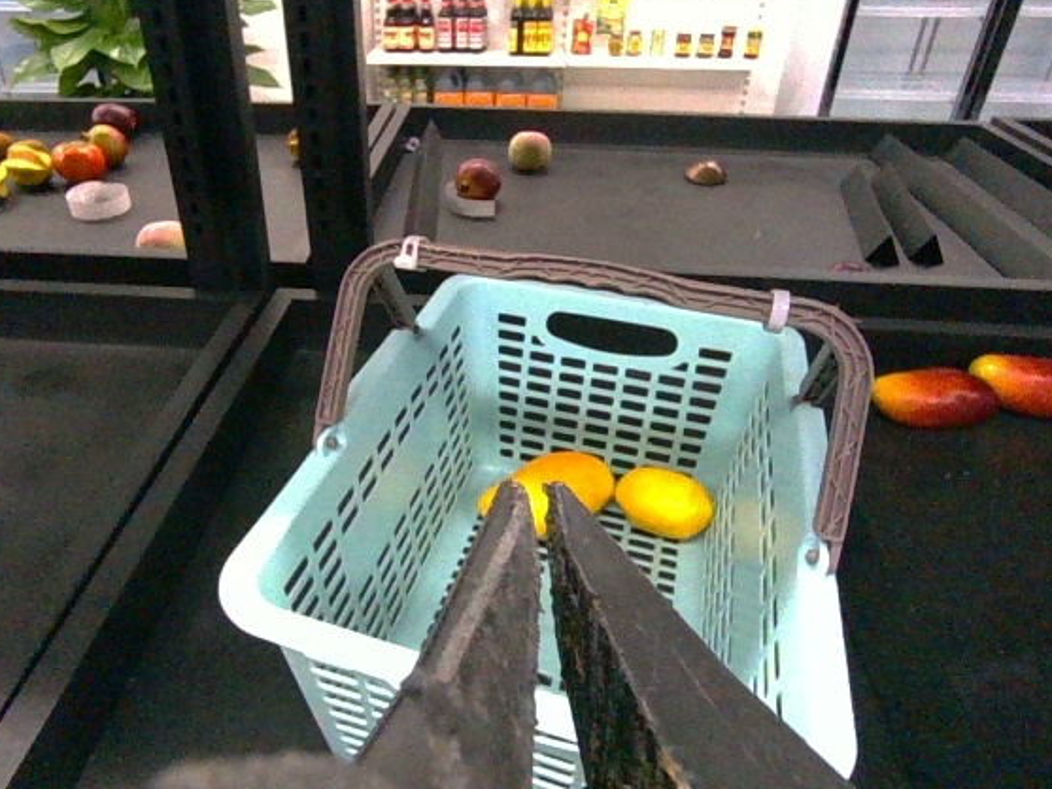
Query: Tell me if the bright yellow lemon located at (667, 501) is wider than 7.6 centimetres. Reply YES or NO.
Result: NO
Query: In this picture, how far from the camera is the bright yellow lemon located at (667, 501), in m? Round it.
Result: 0.62 metres
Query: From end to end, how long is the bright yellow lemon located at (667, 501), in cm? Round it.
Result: 8 centimetres
